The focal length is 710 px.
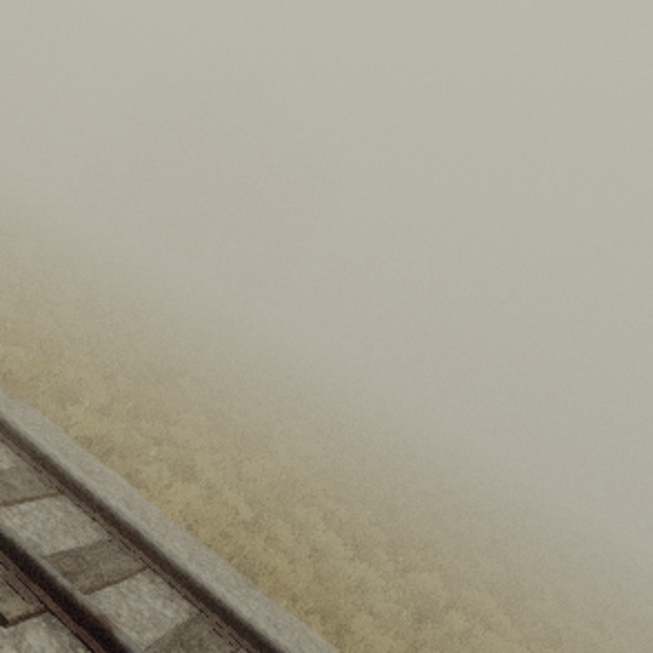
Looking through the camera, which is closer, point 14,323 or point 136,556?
point 136,556

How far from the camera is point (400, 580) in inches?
492

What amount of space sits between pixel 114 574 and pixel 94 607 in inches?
38.4

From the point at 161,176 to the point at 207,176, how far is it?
460cm

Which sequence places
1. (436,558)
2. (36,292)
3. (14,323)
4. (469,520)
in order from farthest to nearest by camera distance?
(469,520) > (36,292) > (436,558) > (14,323)

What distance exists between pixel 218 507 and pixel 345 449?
40.3 ft

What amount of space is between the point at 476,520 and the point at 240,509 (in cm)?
1514

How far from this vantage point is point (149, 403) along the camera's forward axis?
13347mm

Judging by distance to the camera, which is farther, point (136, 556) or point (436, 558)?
point (436, 558)

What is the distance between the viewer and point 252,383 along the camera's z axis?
22.7 m

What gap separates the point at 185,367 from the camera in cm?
1941

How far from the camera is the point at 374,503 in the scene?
52.2 ft

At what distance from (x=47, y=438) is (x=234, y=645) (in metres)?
3.52

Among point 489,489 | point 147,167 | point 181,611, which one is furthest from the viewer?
point 147,167

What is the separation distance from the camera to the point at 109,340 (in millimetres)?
14603

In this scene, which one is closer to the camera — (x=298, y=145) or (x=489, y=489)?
(x=489, y=489)

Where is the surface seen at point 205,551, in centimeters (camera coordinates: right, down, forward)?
(-139, 248, 789)

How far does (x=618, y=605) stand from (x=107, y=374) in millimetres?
18618

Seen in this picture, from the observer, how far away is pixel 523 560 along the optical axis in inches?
786

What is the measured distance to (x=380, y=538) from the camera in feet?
42.6
